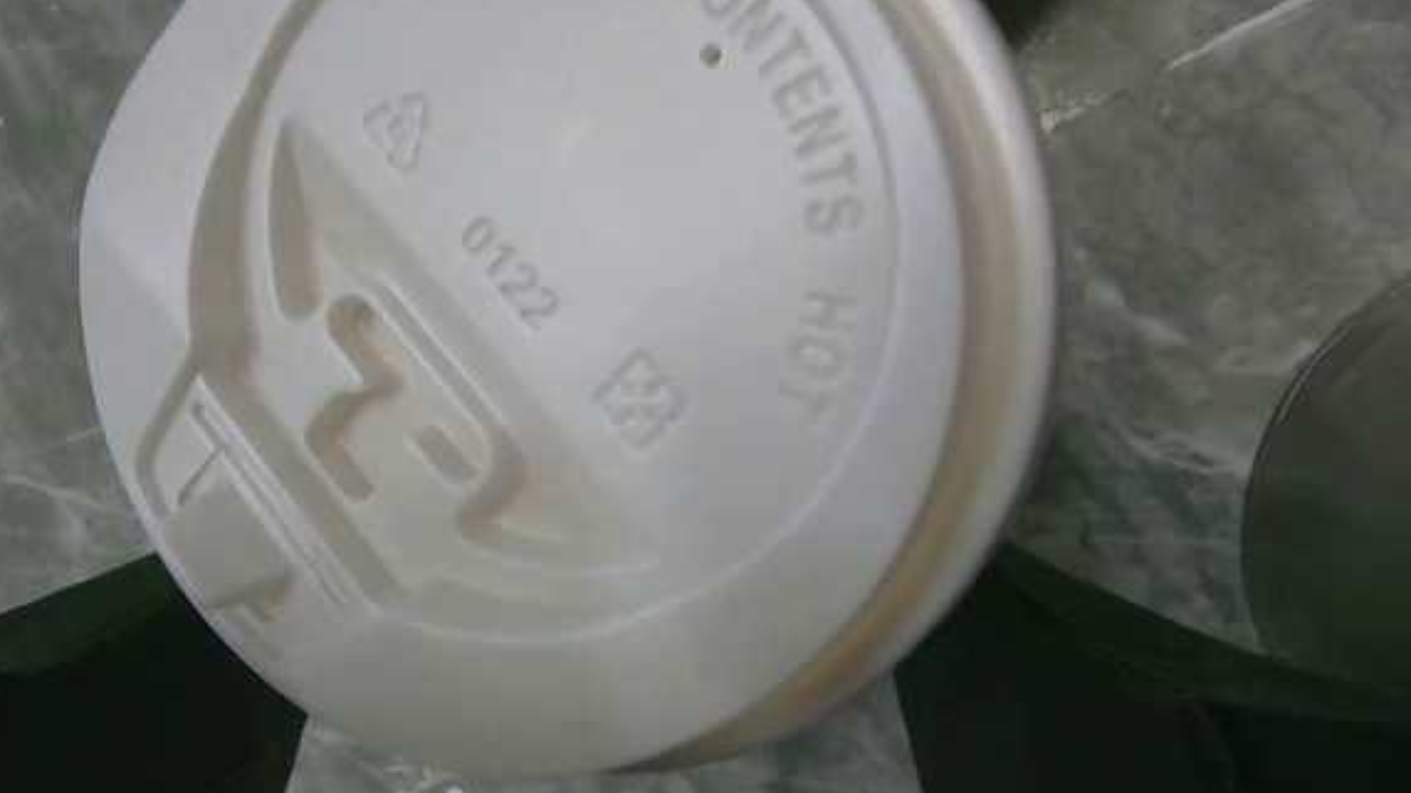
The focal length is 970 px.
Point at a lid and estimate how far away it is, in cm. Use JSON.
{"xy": [567, 248], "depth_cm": 7.8}
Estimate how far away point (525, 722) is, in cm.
7.8
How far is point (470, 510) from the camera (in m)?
0.081
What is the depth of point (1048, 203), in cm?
7.0
